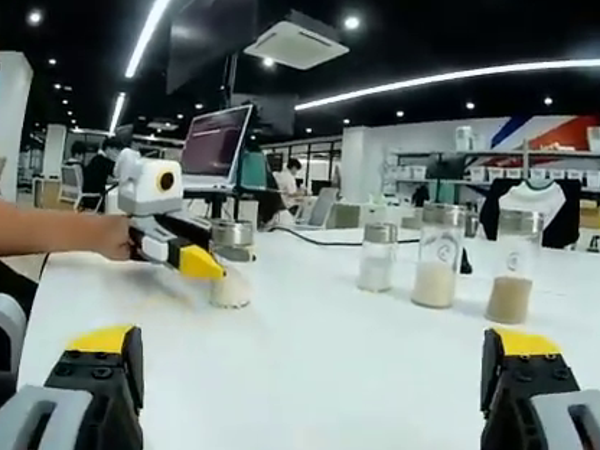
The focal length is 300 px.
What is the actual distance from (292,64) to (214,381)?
3.91 metres

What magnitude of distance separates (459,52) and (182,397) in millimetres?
4260

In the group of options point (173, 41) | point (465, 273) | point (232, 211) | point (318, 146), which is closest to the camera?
point (465, 273)

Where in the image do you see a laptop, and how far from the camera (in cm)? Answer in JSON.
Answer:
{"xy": [214, 147], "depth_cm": 87.8}

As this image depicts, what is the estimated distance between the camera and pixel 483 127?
4.46m

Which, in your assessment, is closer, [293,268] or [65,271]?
[65,271]

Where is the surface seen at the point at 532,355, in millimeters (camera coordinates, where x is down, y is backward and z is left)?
(44, -70, -73)

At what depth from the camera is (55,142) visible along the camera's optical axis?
15.228ft

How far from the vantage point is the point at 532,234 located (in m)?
0.24

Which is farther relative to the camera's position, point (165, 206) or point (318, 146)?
point (318, 146)

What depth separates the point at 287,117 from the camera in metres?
2.12

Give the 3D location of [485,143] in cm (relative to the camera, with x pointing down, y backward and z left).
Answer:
(-135.9, -444.7, -322.0)

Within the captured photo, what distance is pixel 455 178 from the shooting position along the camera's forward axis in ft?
11.37

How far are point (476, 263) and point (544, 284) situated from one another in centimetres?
19.2

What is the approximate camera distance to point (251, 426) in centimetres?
13.4

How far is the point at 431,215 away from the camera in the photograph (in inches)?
12.58

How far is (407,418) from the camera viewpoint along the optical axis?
0.14 meters

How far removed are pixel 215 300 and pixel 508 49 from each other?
4.19 m
